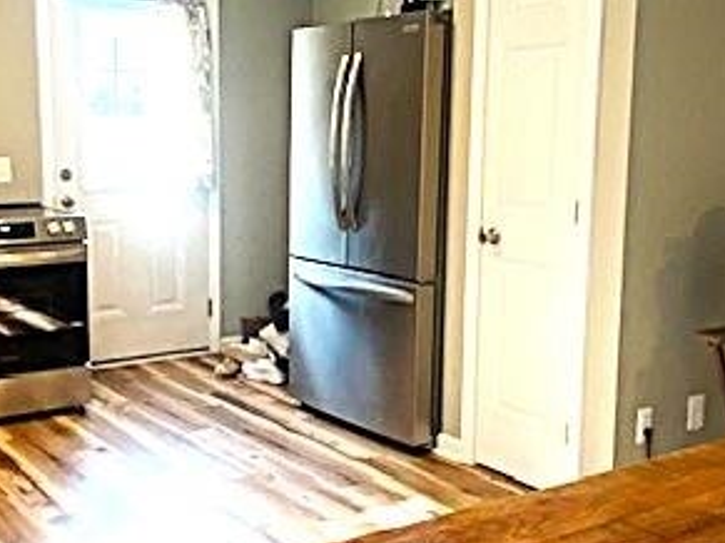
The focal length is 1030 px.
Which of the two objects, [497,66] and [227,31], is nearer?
[497,66]

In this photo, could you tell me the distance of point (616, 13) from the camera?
3.34 metres

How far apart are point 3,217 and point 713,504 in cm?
358

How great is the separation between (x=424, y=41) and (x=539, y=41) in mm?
481

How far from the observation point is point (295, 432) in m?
4.45

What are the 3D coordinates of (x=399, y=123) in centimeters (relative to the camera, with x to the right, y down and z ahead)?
(14, -57, 401)

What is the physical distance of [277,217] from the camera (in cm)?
602

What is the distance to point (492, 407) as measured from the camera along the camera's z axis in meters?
3.94

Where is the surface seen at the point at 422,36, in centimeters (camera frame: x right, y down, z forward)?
(22, -89, 392)

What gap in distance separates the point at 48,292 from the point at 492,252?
1986 mm

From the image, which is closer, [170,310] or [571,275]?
[571,275]

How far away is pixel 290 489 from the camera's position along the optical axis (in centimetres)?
375

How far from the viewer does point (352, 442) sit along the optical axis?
14.2 ft

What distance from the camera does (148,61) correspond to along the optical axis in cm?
546

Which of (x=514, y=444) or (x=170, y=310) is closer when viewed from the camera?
(x=514, y=444)

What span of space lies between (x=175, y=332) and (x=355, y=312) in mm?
1748

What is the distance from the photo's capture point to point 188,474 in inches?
153

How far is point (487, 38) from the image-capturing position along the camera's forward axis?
12.5 feet

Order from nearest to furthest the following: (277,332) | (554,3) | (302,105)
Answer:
(554,3) → (302,105) → (277,332)

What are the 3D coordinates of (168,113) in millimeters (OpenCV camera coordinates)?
(-1069, -868, 5557)

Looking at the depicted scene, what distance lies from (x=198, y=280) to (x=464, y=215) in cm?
225

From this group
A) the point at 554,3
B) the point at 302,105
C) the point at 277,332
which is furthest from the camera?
the point at 277,332

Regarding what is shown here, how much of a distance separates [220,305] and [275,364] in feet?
2.24
